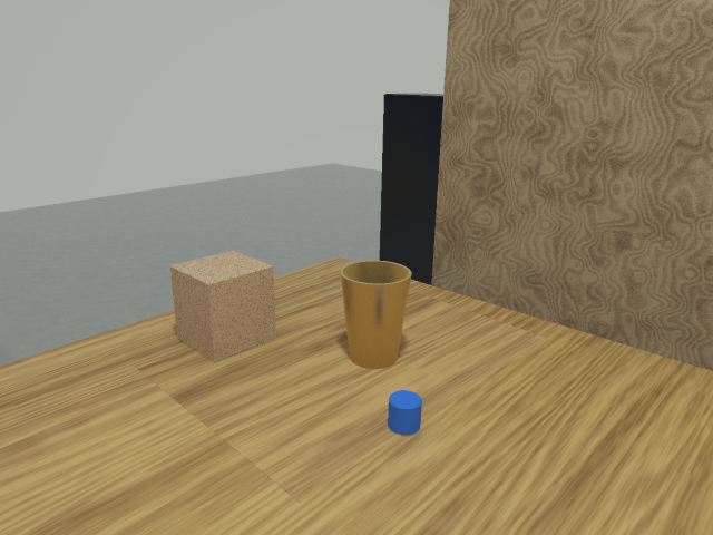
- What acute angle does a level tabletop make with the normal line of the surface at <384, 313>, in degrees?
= 7
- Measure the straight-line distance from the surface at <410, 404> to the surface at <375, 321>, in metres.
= 0.103
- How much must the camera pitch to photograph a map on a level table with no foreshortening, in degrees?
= 71
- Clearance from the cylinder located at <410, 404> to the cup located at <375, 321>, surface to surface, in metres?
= 0.079
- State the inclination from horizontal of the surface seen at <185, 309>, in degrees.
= 90
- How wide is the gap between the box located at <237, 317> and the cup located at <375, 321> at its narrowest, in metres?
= 0.080
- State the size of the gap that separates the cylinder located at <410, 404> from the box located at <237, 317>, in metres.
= 0.190
